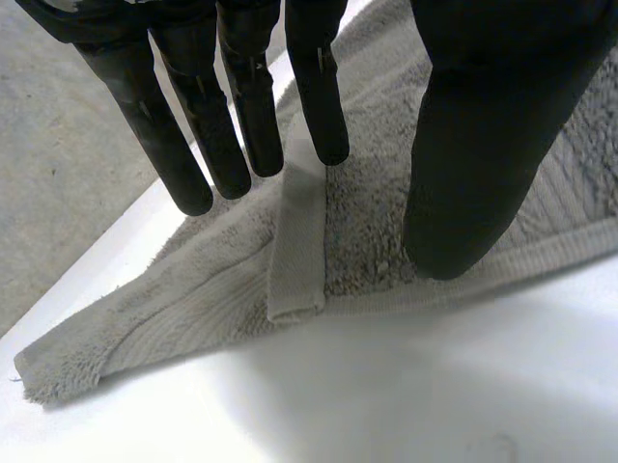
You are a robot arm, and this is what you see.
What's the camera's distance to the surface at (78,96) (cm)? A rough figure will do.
51 cm
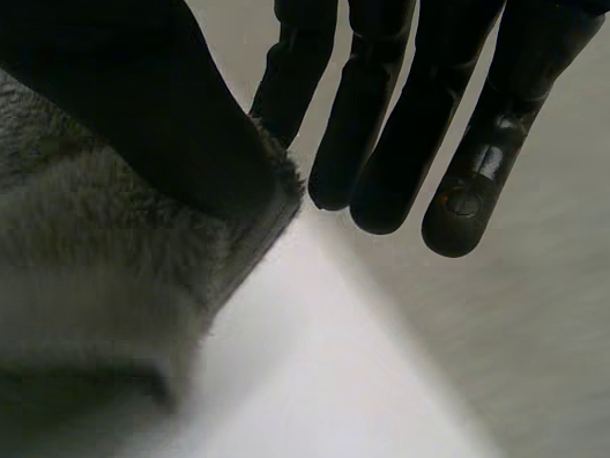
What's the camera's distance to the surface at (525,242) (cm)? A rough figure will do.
53 cm
